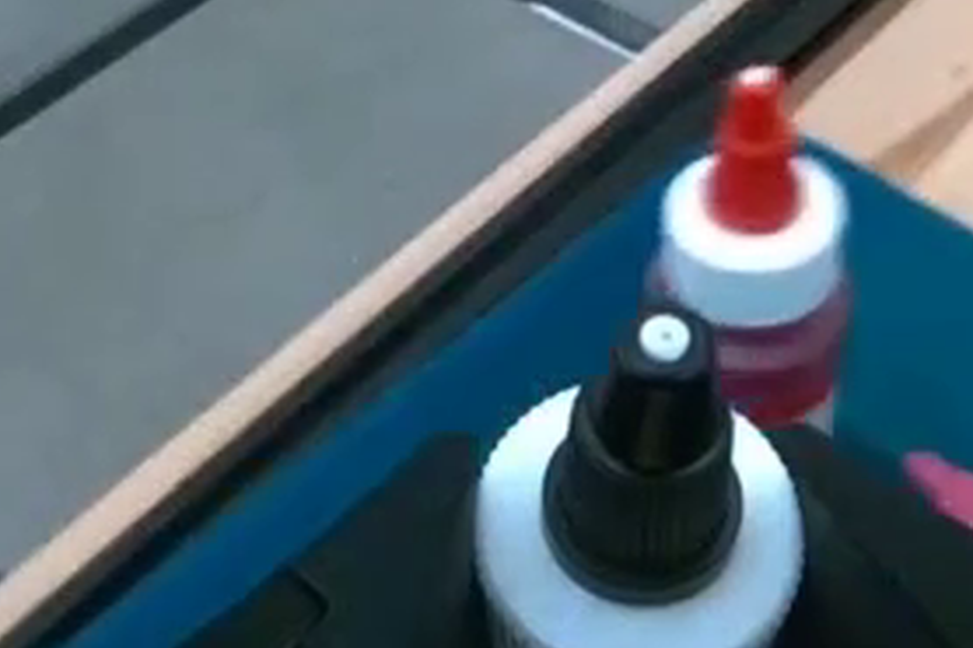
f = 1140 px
If two balls were rolled at equal speed straight from the camera, one to the small bottle seen at [754, 201] and one to the black cap seen at [645, 499], which object would be hit first, the small bottle seen at [754, 201] or the black cap seen at [645, 499]? -> the black cap
If I push the small bottle seen at [754, 201] from its left side, will it move away from the centre or toward the centre of the photo? -> away from the centre
